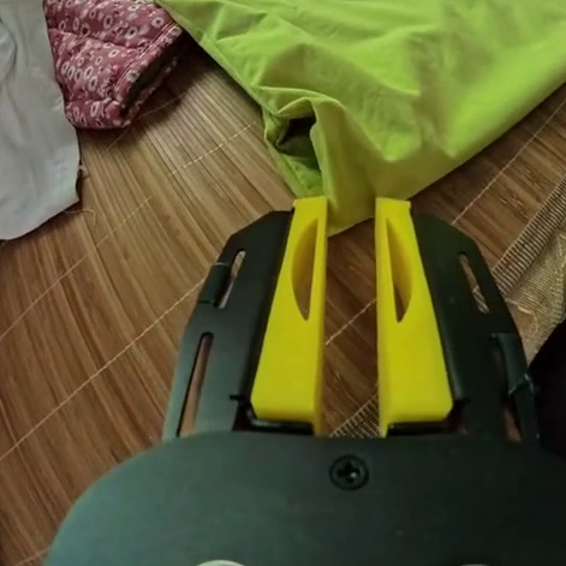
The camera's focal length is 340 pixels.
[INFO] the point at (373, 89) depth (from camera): 20.8 centimeters
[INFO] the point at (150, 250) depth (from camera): 24.7 centimeters
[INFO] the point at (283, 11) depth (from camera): 27.6 centimeters
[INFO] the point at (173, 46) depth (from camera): 27.2 centimeters
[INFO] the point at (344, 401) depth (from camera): 19.1 centimeters
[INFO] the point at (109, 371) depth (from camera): 23.1 centimeters
